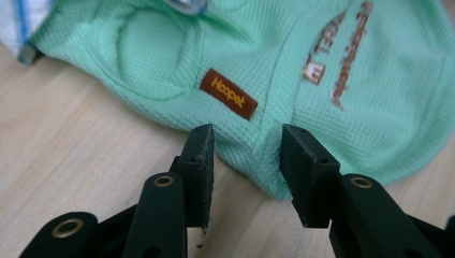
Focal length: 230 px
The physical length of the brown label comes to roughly 26 mm.
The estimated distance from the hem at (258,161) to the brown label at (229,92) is 31 mm.
